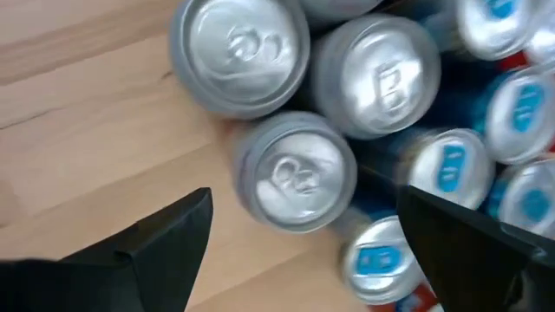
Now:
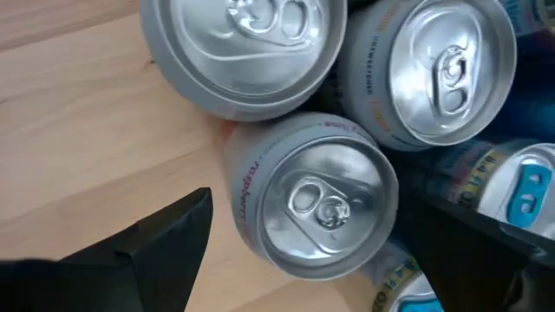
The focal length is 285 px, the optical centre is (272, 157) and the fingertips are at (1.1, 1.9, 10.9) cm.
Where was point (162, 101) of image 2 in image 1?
[175, 107]
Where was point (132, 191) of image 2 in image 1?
[150, 183]
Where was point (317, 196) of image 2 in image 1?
[293, 170]
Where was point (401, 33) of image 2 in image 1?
[348, 54]
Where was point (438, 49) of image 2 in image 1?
[378, 63]
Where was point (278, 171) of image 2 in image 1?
[264, 154]
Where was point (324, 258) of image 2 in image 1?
[304, 217]
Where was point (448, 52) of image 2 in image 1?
[387, 65]
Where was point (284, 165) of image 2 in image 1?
[268, 150]
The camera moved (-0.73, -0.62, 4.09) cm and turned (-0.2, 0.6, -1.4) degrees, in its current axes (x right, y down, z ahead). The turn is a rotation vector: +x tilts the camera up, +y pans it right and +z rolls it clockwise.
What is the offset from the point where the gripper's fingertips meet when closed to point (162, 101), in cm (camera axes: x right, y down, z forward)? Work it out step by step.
Match in image 1: (175, 107)
Lens distortion: small
Without the rotation = (175, 107) rotated by (0.2, -0.6, 1.4) degrees = (173, 103)
Disparity in x = 173 - 162 = 11 px
Pixels from centre = 173 - 272 = -99 px
Depth = (focal length · move right - pixels from centre · move ahead) / disparity = (285 · (-0.73) - (-99) · 4.09) / 11 = (-208.05 - (-404.91)) / 11 = 196.86 / 11 = 17.9 cm
Right of the camera = (x - centre x) · depth / focal length = (162 - 272) · 17.9 / 285 = -6.9 cm
Down from the camera = (y - centre y) · depth / focal length = (101 - 157) · 17.9 / 285 = -3.5 cm
From the fingertips = (right, down, depth) - fingertips = (-6.9, -3.5, 17.9) - (1.1, 1.9, 10.9) = (-8.0, -5.4, 7.0) cm
Would closing now pinch that exact spot? no
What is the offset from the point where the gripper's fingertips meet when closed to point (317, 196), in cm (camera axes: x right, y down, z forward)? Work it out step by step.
Match in image 1: (293, 170)
Lens distortion: small
Without the rotation = (293, 170) rotated by (0.2, -0.6, 1.4) degrees = (290, 169)
Disparity in x = 290 - 317 = -27 px
Pixels from centre = 290 - 272 = 18 px
Depth = (focal length · move right - pixels from centre · move ahead) / disparity = (285 · (-0.73) - 18 · 4.09) / (-27) = (-208.05 - 73.62) / (-27) = -281.67 / (-27) = 10.4 cm
Right of the camera = (x - centre x) · depth / focal length = (317 - 272) · 10.4 / 285 = 1.6 cm
Down from the camera = (y - centre y) · depth / focal length = (196 - 157) · 10.4 / 285 = 1.4 cm
From the fingertips = (right, down, depth) - fingertips = (1.6, 1.4, 10.4) - (1.1, 1.9, 10.9) = (0.5, -0.5, -0.5) cm
Would closing now pinch that exact spot? yes
